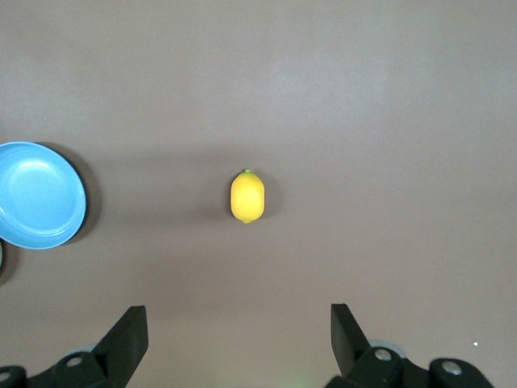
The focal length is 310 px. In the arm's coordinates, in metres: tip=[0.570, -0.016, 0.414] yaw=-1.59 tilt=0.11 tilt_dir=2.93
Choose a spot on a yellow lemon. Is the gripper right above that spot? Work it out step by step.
Yellow lemon: pixel (246, 198)
Spot straight below the gripper: (256, 181)
Gap right in the image ~ -0.016 m
Gap up in the image ~ -0.025 m
Image right, in the arm's axes = (cos(yaw), sin(yaw)) = (cos(-1.59), sin(-1.59)) = (-0.019, -1.000)
Image up, in the arm's axes = (-sin(yaw), cos(yaw)) = (1.000, -0.019)
Move = gap right * image right + gap up * image up = -0.016 * (-0.019, -1.000) + (-0.025) * (1.000, -0.019) = (-0.025, 0.016) m
Target = tip + move = (0.570, -0.016) + (-0.025, 0.016) = (0.545, 0.000) m
Distance to move = sqrt((-0.025)**2 + 0.016**2) = 0.030 m
Lined up (within 0.02 m)? 0.030 >= 0.02, so no
